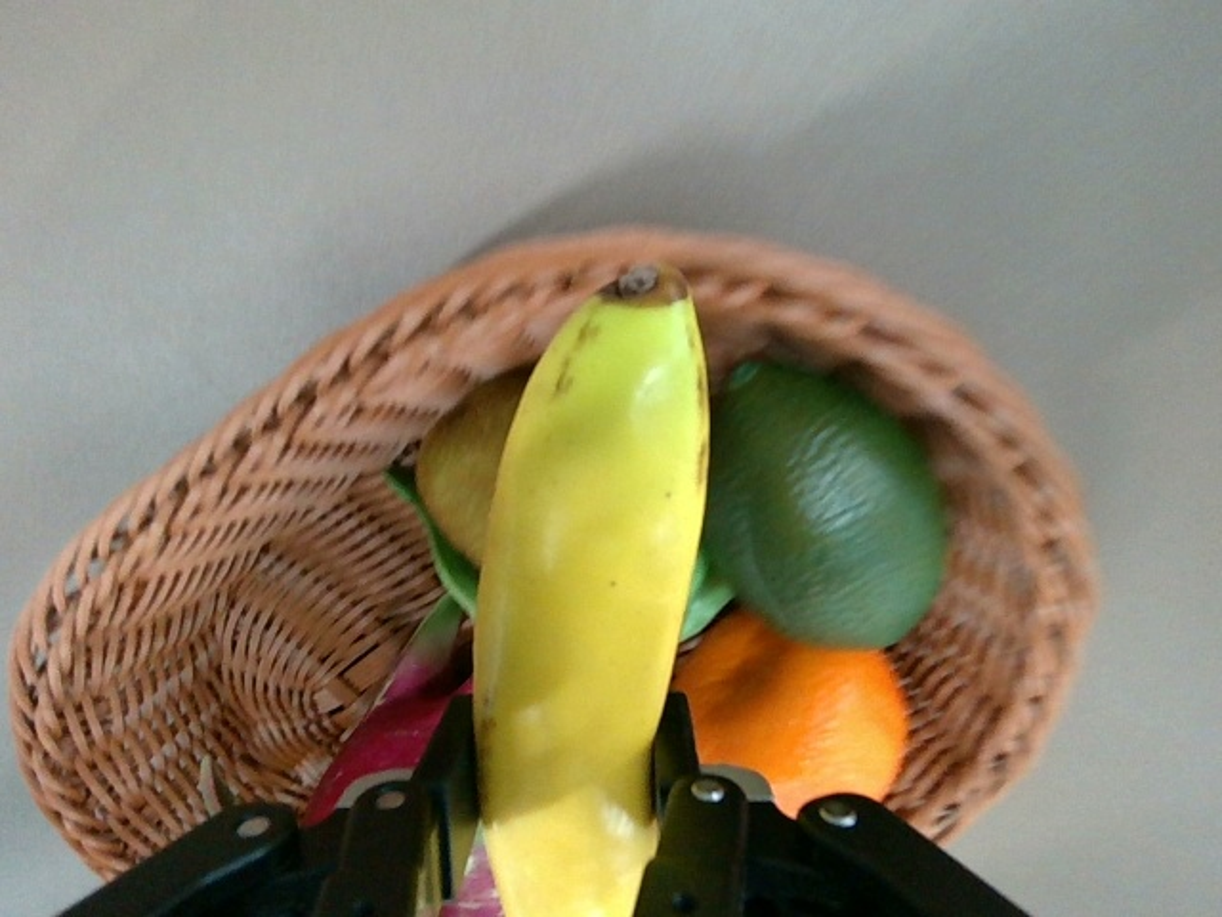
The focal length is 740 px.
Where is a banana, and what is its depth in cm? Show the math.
Position in the image: (596, 514)
Opposite edges: (482, 576), (685, 605)
Apparent size = √((685 − 482)² + (605 − 576)²) = 205 px
True size ≈ 3.7 cm
Depth = focal length × true size / apparent size = 740 × 3.7 / 205 = 13.4 cm
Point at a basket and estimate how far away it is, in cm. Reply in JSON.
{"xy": [226, 619], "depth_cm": 27.6}
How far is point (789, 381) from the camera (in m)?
0.183
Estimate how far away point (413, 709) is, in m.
0.238
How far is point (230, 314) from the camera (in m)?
0.239
